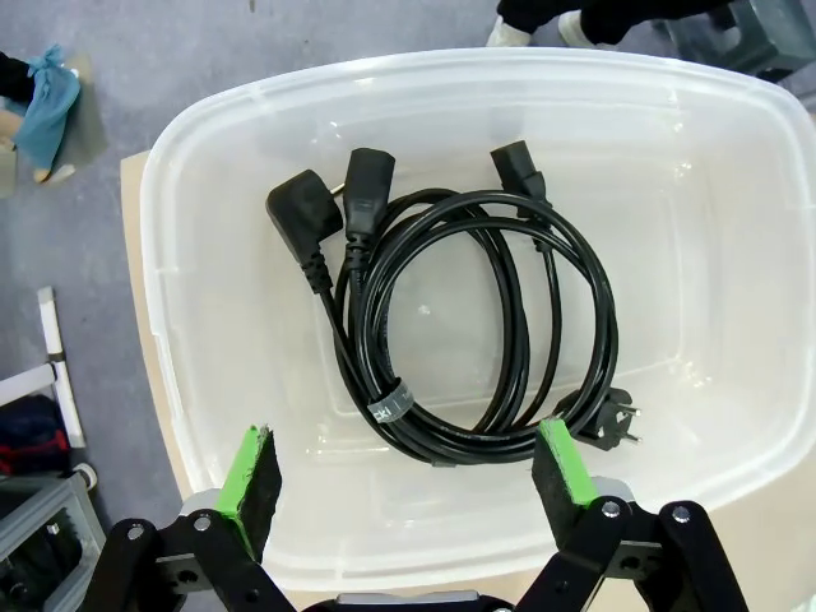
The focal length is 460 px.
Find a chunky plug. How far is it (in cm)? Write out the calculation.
Pixel: (301, 207)
Endpoints: (287, 247), (341, 215)
Apparent span = sqrt((341 - 287)^2 + (247 - 215)^2) = 63 px
Actual span ≈ 3.2 cm
Distance from the camera = focal length * actual span / apparent span = 460 * 3.2 / 63 = 23.4 cm
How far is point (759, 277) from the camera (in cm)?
22.1
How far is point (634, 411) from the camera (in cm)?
24.4
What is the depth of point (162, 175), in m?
0.154
